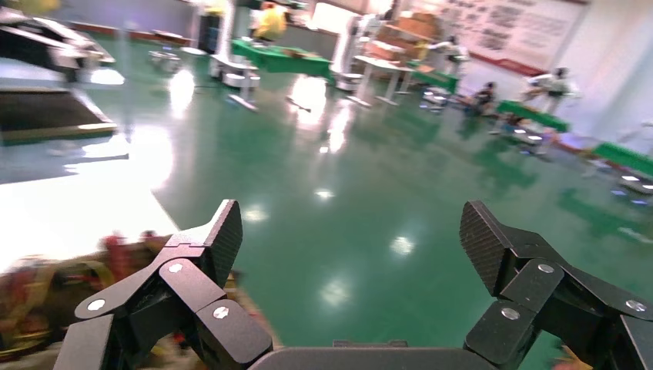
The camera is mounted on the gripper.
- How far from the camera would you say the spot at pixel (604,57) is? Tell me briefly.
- 474cm, roughly.
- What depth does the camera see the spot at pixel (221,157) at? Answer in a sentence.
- The camera is 241cm from the spot at pixel (221,157).
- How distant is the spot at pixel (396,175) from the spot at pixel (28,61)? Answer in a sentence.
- I'd say 242cm.
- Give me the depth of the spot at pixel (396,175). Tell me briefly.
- Close to 291cm.
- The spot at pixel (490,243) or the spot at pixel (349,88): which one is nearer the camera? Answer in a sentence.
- The closer one is the spot at pixel (490,243).
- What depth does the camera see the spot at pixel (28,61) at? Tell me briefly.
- Somewhere near 129cm.
